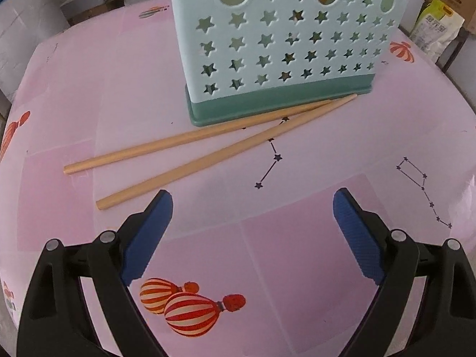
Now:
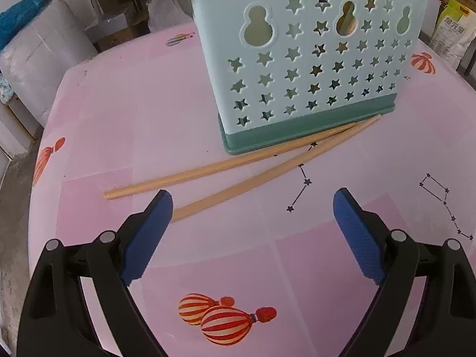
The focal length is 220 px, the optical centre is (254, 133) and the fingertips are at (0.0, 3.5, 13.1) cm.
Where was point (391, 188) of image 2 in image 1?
[368, 169]
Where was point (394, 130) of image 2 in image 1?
[370, 111]
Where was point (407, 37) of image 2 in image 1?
[390, 17]
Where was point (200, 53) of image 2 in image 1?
[170, 19]
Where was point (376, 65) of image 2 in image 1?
[356, 41]
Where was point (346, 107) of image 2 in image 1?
[321, 83]
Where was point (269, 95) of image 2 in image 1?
[240, 61]
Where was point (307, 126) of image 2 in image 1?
[278, 99]
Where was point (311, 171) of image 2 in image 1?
[281, 147]
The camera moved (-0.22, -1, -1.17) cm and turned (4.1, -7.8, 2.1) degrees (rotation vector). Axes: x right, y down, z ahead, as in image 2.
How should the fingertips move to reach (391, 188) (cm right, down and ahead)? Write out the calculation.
In image 1: (368, 169)
Lens distortion: too large to triangulate
Depth ≈ 15.0 cm
Right of the camera ≈ 11.2 cm
Down from the camera ≈ 4.5 cm
From the fingertips = (right, down, depth) - fingertips = (11.2, 4.5, 15.0) - (0.0, 3.5, 13.1) = (11.2, 1.0, 1.9) cm
Between the fingers? no
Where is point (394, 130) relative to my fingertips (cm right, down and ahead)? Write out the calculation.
In image 1: (370, 111)
Lens distortion: too large to triangulate
Depth ≈ 18.8 cm
Right of the camera ≈ 14.0 cm
Down from the camera ≈ -0.3 cm
From the fingertips = (right, down, depth) - fingertips = (14.0, -0.3, 18.8) - (0.0, 3.5, 13.1) = (14.0, -3.8, 5.7) cm
Between the fingers? no
